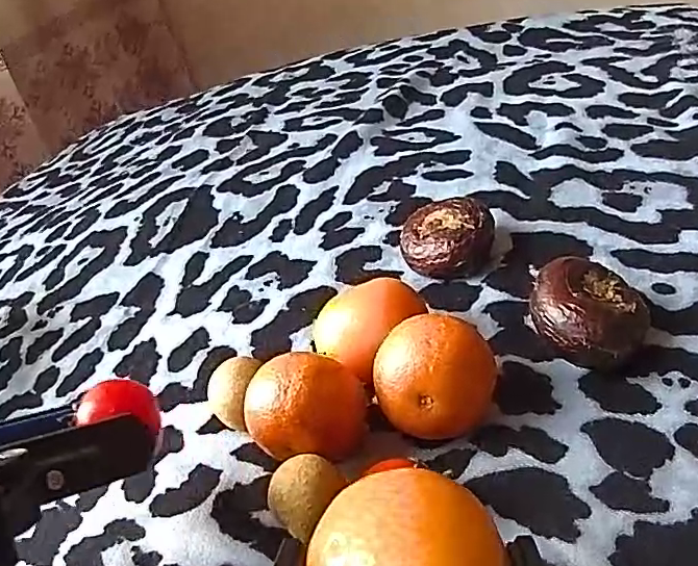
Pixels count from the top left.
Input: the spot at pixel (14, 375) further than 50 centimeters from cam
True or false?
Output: False.
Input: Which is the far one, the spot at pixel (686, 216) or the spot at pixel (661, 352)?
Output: The spot at pixel (686, 216).
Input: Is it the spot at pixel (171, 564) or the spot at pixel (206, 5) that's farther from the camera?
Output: The spot at pixel (206, 5).
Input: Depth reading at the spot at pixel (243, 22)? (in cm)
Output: 172.7 centimeters.
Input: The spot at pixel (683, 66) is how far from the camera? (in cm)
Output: 37.8 centimeters.
